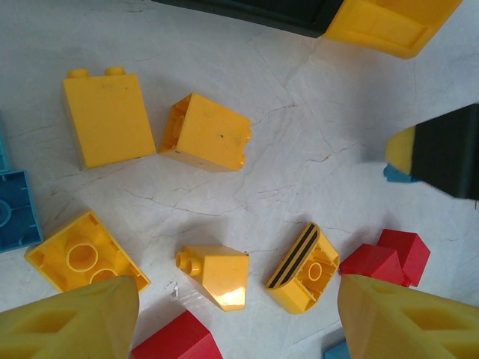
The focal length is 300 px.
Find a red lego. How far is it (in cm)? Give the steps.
Position in the image: (392, 258)
Edges: (347, 258), (400, 267)
Size in pixels = √((400 - 347)² + (267 - 258)²) = 54 px
Actual size ≈ 4.4 cm
Distance = focal length × actual size / size in pixels = 300 × 4.4 / 54 = 24.4 cm
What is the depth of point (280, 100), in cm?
22.2
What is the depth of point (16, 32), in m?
0.138
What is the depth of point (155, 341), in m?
0.165
